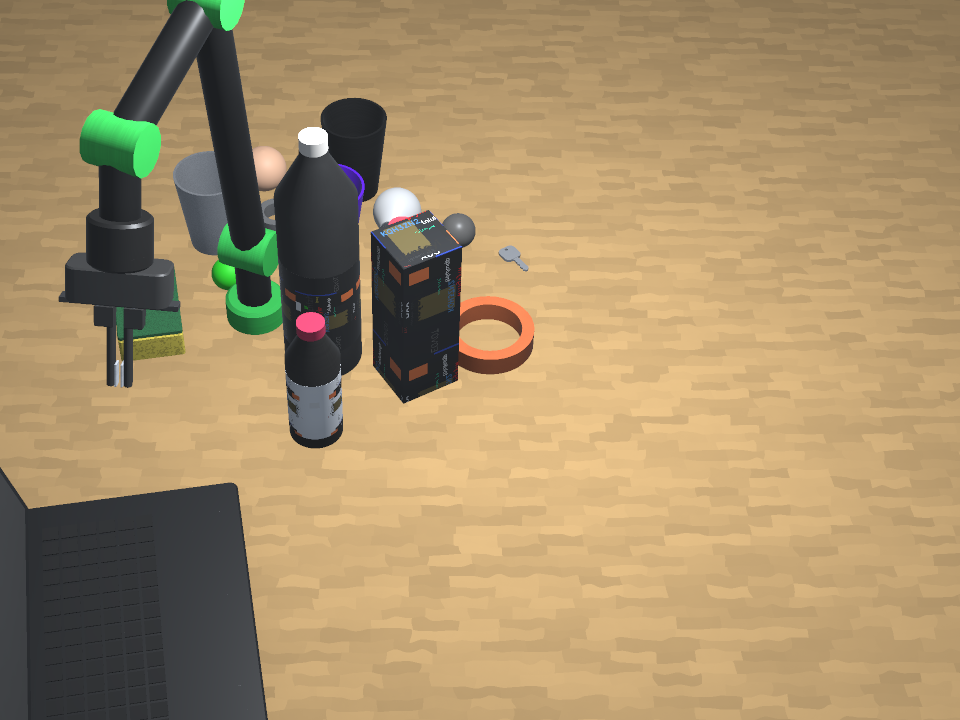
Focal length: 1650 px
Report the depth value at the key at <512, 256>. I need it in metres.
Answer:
approximately 2.01 m
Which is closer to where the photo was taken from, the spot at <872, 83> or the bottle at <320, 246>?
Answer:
the bottle at <320, 246>
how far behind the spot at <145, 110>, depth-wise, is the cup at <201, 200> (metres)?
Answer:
approximately 0.40 m
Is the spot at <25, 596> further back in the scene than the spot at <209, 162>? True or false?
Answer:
false
